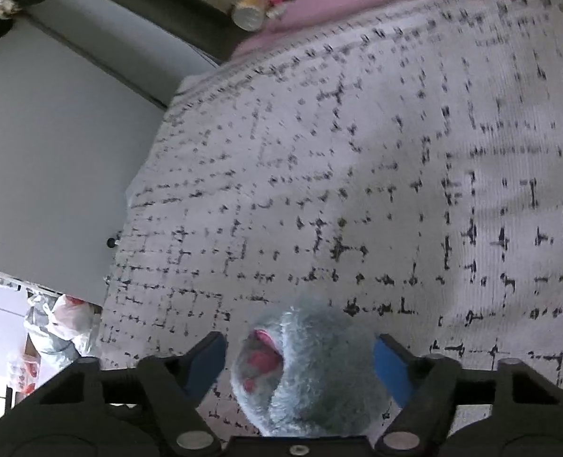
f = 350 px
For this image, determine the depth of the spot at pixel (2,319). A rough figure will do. 1.70 meters
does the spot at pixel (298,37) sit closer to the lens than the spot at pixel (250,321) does No
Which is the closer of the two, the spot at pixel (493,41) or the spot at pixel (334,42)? The spot at pixel (493,41)
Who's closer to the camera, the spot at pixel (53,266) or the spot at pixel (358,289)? The spot at pixel (358,289)
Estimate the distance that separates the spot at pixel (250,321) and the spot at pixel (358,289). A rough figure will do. 0.09 meters
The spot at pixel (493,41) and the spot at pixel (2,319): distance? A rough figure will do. 2.58 meters
